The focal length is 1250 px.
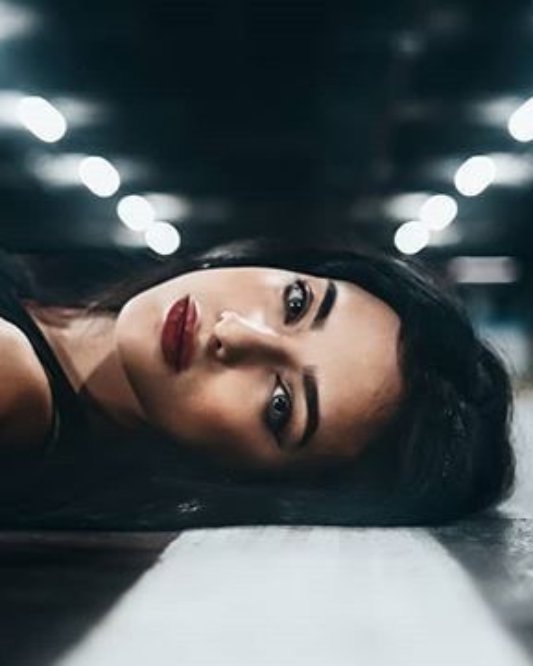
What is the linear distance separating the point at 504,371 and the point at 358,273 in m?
0.39

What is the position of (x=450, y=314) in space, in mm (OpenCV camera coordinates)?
(347, -34, 2365)

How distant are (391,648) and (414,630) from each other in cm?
11

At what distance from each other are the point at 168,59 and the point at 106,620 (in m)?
10.4

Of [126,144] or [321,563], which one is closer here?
[321,563]

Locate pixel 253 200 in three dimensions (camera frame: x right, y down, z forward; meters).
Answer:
(-0.20, -2.01, 19.09)

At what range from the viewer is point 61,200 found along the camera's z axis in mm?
19146

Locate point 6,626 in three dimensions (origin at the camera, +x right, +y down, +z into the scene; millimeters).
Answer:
(-298, 336, 1420)

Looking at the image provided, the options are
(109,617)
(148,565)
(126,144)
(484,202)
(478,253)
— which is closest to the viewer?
(109,617)

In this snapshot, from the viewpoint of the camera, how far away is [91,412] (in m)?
2.28

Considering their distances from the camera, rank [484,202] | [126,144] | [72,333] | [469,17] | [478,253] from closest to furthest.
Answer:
[72,333] → [469,17] → [126,144] → [484,202] → [478,253]

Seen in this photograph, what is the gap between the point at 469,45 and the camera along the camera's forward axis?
11127 mm

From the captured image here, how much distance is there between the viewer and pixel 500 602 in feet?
5.48

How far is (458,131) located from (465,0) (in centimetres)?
479

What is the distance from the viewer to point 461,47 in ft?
36.6

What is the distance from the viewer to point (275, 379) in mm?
2114

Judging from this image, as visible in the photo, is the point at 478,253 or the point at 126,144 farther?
the point at 478,253

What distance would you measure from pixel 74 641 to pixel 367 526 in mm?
1274

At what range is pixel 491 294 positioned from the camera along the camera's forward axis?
91.2 feet

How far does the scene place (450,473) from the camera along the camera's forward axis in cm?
245

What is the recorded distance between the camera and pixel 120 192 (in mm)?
18848

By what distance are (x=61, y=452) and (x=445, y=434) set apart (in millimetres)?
720

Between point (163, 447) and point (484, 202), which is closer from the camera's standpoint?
point (163, 447)
